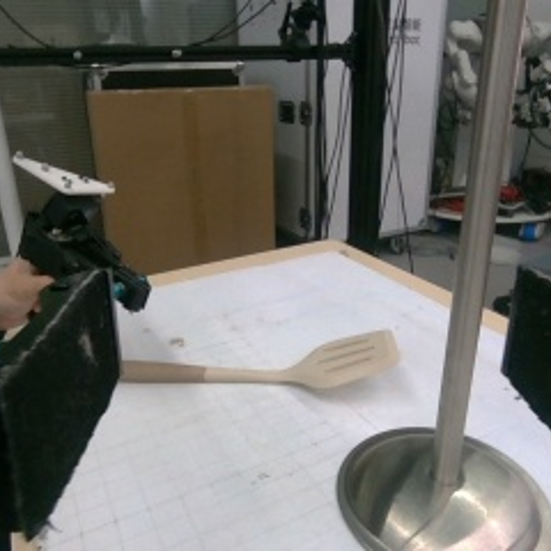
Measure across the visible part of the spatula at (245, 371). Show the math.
Actual span ≈ 24.6 cm
Edges: (153, 383), (397, 354)
Apparent span = √((397 - 153)² + (383 - 354)²) = 246 px
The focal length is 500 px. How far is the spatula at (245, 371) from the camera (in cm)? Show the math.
Depth = focal length × actual span / apparent span = 500 × 24.6 / 246 = 50.0 cm
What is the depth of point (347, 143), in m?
1.841
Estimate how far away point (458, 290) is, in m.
0.291
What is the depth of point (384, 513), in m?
0.341
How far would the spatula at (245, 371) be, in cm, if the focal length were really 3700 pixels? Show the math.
Depth = focal length × actual span / apparent span = 3700 × 24.6 / 246 = 370.0 cm
